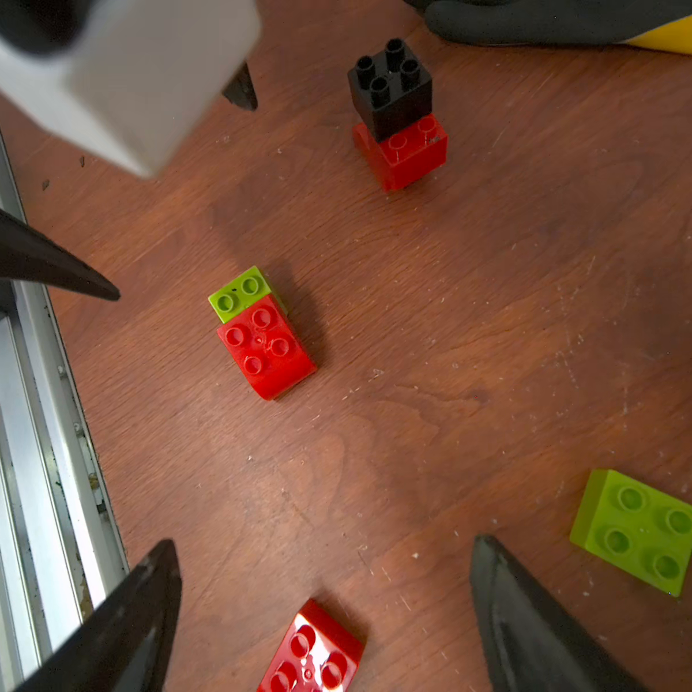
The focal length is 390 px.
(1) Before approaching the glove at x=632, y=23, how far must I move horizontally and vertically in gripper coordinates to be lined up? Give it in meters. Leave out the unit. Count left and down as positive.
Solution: [-0.160, -0.136]
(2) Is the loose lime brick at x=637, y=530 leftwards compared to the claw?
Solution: No.
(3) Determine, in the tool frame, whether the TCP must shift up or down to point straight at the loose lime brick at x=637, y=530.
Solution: down
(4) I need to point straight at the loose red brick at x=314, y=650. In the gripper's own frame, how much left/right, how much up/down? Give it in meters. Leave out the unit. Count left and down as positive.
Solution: [0.007, 0.093]
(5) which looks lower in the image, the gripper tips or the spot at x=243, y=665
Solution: The spot at x=243, y=665.
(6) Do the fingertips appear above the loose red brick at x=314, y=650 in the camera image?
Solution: Yes.
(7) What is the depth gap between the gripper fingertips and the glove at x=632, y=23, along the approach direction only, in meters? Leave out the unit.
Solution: 0.194
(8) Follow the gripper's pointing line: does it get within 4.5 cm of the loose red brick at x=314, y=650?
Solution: No.
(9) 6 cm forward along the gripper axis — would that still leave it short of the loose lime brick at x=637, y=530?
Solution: No.
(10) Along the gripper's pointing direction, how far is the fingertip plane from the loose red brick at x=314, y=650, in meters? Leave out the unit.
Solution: 0.029
